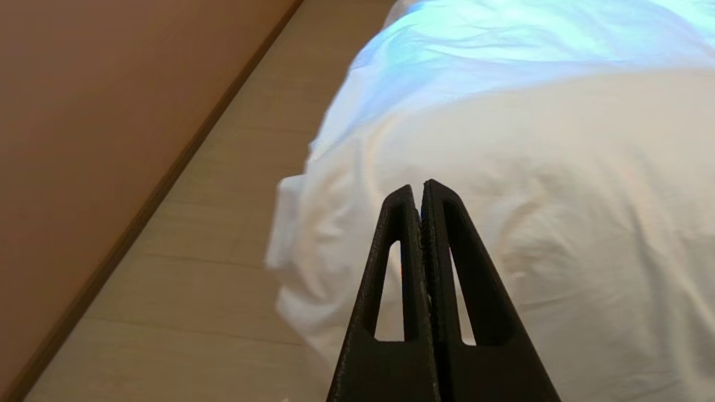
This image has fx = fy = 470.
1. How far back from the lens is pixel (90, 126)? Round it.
43 in
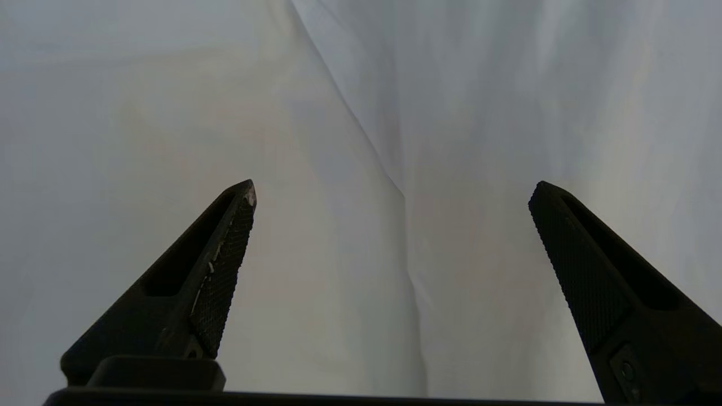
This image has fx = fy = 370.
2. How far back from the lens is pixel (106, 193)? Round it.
7 in
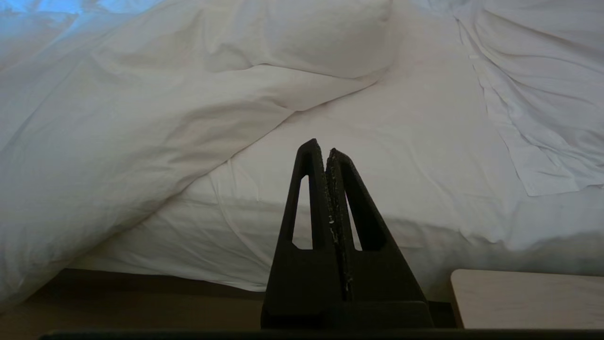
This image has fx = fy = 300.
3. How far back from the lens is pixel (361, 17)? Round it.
18 in
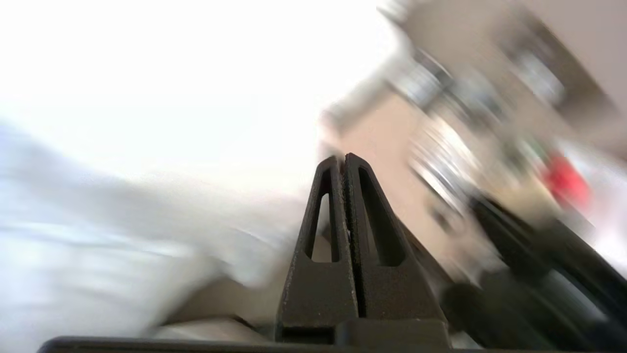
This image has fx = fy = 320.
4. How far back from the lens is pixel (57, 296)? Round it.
13 in
